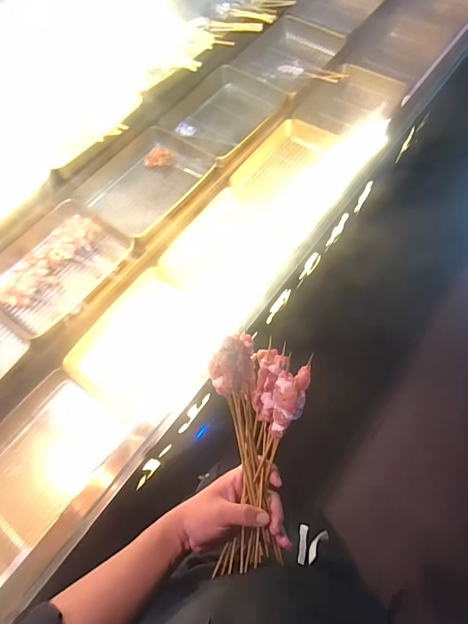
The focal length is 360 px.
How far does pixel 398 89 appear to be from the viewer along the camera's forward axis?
1360mm

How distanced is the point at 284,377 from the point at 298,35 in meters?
1.529

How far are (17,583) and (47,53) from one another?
86.87 inches

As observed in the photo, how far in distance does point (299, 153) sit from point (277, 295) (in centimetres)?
67.5

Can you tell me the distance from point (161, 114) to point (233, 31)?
1.510 feet

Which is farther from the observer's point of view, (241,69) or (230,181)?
(241,69)

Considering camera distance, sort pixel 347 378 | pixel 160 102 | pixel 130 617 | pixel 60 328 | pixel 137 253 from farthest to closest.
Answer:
pixel 347 378, pixel 160 102, pixel 137 253, pixel 60 328, pixel 130 617

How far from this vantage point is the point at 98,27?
1901 mm

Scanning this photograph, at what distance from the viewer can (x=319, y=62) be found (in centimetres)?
133.4

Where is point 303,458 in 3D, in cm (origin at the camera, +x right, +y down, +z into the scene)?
(30.7, 64.4, 157.5)

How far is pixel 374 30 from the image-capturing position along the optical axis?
4.976 feet

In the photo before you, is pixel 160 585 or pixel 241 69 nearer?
pixel 160 585

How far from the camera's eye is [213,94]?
126.4cm

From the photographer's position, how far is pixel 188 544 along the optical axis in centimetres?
44.4

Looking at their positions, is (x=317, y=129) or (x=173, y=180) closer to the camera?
(x=173, y=180)

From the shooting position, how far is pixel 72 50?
1879 millimetres

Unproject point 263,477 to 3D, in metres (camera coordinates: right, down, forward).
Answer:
(0.037, 0.209, 0.453)

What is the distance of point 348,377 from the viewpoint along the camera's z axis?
1616mm

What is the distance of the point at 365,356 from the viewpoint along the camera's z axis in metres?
1.610

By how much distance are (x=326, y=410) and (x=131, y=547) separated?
1309 millimetres

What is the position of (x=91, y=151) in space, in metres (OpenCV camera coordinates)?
(-0.393, -0.442, 0.993)

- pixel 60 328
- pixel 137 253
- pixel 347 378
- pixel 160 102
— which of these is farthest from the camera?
pixel 347 378

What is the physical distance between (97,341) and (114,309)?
0.093m
